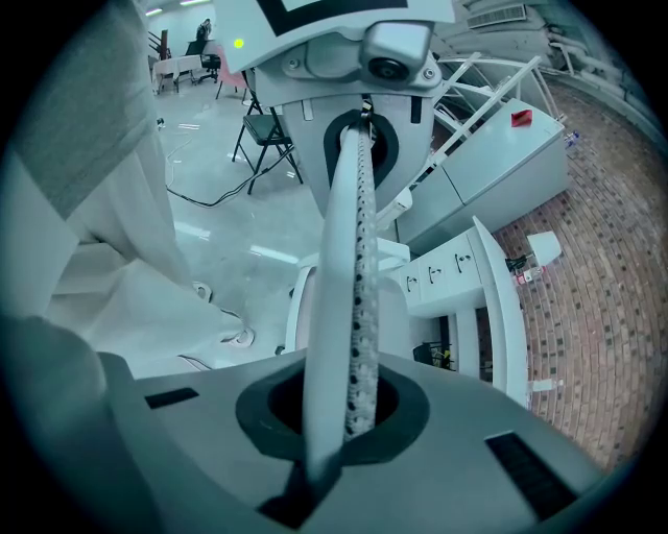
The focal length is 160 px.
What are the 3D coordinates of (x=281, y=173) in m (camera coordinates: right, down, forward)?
(-0.467, -0.785, 1.143)

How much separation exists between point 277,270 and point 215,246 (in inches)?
15.42

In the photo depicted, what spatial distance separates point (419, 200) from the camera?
1.25m

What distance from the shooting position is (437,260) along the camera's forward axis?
2.802 ft

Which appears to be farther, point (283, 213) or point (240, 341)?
point (283, 213)

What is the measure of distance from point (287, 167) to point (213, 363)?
148.9 centimetres

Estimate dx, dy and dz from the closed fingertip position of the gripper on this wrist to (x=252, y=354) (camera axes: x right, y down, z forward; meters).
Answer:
(-0.415, 0.371, 0.555)

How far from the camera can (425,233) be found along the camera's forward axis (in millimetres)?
1172

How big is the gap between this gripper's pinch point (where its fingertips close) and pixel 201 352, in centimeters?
87.2

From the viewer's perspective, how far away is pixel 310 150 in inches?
3.44

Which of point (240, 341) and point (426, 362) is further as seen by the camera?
point (426, 362)

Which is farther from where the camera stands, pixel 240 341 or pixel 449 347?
pixel 449 347

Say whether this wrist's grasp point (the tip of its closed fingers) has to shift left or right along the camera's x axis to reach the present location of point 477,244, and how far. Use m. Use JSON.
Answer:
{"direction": "right", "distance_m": 0.714}

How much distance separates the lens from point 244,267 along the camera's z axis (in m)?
0.80

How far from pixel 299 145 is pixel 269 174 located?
1.32 meters

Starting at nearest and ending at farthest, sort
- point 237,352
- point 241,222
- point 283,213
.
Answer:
1. point 237,352
2. point 241,222
3. point 283,213

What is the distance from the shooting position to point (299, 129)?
0.08m

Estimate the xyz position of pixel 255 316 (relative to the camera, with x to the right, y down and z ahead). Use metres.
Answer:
(-0.423, 0.248, 0.733)

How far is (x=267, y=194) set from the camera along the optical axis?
1.02 meters

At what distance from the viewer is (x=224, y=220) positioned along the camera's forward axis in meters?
0.83

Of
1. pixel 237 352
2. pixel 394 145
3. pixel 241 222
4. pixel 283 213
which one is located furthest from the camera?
pixel 283 213

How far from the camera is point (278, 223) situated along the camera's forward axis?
3.186 feet

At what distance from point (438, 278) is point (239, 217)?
4.178 ft

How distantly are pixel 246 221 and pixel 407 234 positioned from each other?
4.198 feet

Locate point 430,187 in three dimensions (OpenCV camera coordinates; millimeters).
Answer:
(790, -692, 1136)

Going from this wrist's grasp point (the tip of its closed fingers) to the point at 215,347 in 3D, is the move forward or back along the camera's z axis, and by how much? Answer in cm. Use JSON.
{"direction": "forward", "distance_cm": 49.6}

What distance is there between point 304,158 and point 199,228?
41.41 inches
